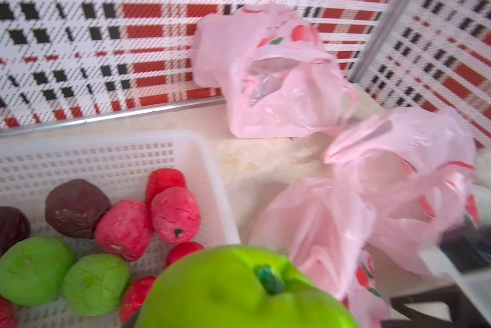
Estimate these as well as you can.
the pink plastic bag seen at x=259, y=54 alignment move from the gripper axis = Right 4.4 centimetres / up 10.2 centimetres
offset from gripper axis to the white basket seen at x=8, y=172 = Left 29.4 centimetres / down 2.8 centimetres
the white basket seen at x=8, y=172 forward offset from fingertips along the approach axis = 20.4 centimetres
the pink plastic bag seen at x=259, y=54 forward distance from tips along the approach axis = 35.5 centimetres
